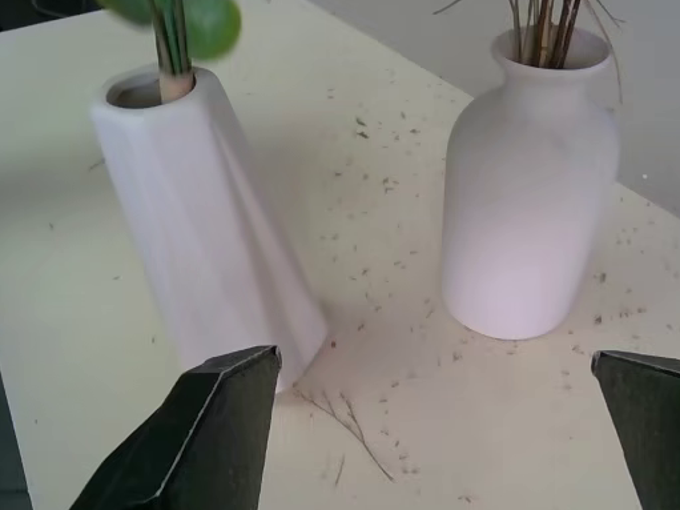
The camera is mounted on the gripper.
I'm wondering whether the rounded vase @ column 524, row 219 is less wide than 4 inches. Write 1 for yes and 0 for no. 1
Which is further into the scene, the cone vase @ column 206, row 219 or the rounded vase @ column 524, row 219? the rounded vase
